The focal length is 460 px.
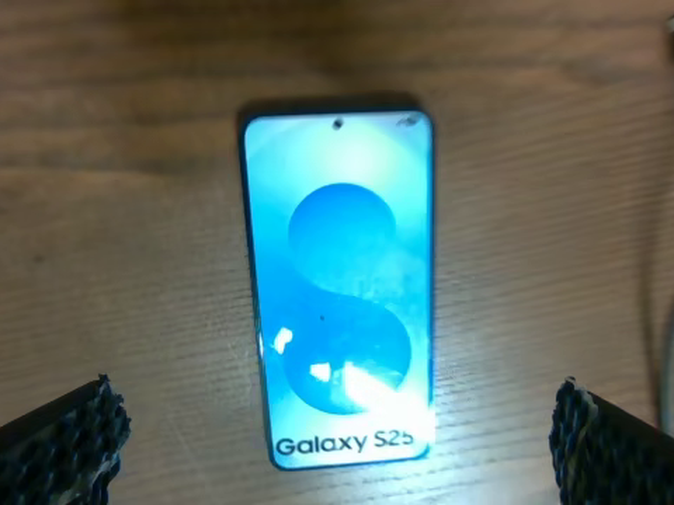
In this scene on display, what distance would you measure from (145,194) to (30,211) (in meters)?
0.05

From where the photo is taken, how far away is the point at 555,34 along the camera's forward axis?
181mm

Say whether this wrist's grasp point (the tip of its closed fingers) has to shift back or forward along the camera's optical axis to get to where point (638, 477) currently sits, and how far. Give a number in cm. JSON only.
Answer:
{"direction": "back", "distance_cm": 2.3}

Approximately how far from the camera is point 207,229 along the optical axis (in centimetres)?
19.0

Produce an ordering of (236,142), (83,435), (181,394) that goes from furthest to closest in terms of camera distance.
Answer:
(181,394), (236,142), (83,435)

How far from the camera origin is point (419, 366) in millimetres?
202

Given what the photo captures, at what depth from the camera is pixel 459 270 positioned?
0.663ft

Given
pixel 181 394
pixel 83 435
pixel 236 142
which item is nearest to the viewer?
pixel 83 435

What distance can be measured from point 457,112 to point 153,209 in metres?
0.13

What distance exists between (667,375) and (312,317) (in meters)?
0.18

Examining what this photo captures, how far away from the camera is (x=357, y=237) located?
0.19 metres

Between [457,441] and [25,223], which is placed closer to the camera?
[25,223]

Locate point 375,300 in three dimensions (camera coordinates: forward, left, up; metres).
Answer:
(0.194, -0.016, -0.020)

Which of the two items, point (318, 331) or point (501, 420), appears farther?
point (501, 420)

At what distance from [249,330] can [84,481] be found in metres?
0.12

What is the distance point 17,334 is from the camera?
0.636 feet

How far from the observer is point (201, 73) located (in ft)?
0.58

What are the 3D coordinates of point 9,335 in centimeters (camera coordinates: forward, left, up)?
(19.4, 13.9, -3.5)

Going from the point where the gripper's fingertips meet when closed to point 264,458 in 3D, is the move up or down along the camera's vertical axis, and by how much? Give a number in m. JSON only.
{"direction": "down", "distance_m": 0.064}

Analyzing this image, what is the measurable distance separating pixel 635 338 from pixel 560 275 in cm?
5.4

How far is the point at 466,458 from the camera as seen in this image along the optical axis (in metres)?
0.23

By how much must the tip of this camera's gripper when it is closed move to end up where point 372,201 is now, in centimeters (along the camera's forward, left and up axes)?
(8.9, -1.4, 5.4)

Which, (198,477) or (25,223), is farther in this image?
(198,477)

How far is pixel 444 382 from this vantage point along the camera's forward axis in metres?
0.21

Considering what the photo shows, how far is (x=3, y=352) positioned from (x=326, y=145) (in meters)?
0.16

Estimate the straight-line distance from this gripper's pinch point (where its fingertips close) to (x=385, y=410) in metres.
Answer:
0.12

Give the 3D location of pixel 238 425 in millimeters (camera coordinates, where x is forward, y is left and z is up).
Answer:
(212, 46, -81)
